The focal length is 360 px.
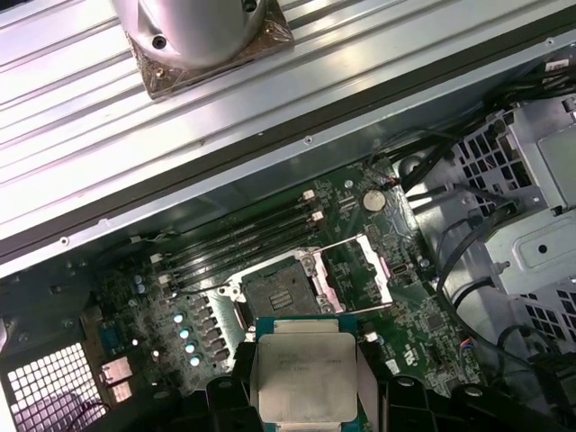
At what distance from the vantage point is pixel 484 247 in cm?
24.9

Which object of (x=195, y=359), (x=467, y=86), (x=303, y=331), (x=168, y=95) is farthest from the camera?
(x=168, y=95)

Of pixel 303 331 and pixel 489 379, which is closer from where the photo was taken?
pixel 303 331

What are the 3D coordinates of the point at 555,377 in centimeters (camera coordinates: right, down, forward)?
(19.0, 11.1, 24.8)

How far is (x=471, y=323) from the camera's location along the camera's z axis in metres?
0.333

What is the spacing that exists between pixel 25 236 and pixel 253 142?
0.129 metres

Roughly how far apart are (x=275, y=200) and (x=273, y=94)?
4.61 inches

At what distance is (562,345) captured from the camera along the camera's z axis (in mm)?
295

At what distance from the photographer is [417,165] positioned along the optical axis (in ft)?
1.141

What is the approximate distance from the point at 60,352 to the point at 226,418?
0.239m

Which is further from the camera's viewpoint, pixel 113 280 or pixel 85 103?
pixel 85 103

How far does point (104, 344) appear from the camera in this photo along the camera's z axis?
315 millimetres

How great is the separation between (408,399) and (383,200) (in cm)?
23.8

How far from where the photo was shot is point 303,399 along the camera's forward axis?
15.3 centimetres

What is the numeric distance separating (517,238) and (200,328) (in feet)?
0.873

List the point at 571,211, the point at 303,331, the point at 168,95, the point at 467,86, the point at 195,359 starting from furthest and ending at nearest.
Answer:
the point at 168,95, the point at 195,359, the point at 571,211, the point at 467,86, the point at 303,331

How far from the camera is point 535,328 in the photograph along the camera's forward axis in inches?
12.76

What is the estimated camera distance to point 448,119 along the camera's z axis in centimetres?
32.3

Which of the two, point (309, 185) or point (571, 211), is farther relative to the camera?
point (309, 185)

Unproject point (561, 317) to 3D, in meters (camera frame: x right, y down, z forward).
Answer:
(0.221, 0.078, 0.283)

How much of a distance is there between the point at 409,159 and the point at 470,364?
0.644 feet

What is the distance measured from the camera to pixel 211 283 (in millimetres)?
329

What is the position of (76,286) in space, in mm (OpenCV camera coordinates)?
(-160, 51, 270)
